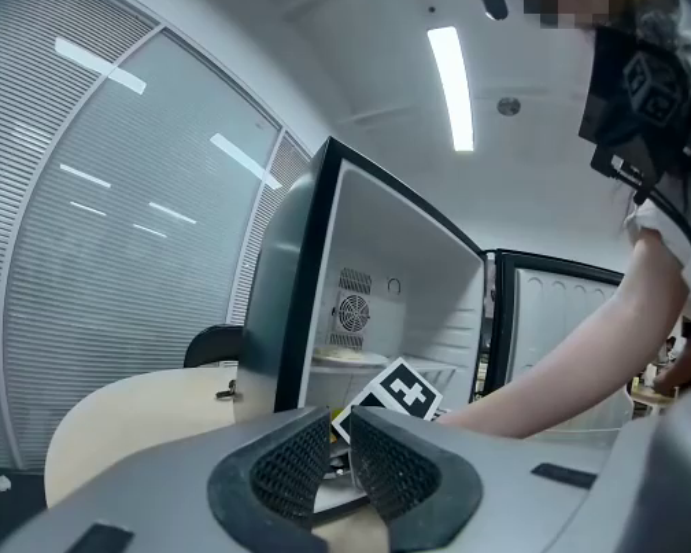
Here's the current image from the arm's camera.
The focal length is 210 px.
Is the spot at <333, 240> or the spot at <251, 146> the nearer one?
the spot at <333, 240>
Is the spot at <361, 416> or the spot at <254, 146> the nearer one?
the spot at <361, 416>
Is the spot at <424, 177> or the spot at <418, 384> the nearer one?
the spot at <418, 384>
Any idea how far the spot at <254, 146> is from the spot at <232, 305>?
~1057 mm
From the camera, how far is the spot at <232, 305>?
~1109 mm
